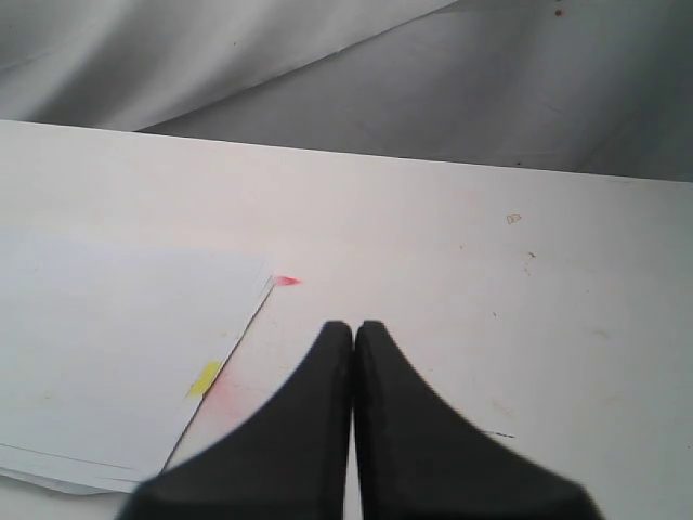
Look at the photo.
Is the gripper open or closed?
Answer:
Closed
What distance is there between the paper at pixel (109, 337) and the point at (467, 262)? Roughly is fine. Tell me briefly.
Answer:
approx 301 mm
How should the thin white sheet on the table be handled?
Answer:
Gently, to avoid creasing or tearing it
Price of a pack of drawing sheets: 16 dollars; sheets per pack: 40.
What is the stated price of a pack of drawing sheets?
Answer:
The stated price of a pack of drawing sheets is 16 dollars.
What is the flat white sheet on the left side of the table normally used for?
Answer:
Writing or drawing
Going by depth from the camera, is the paper at pixel (109, 337) the nearer one relative to the point at (580, 241)? Yes or no?
Answer:
yes
Q: distance between the point at (115, 364) and the point at (165, 258)? Roughly is fine. Answer in a sentence.
Answer:
I'd say 133 mm.
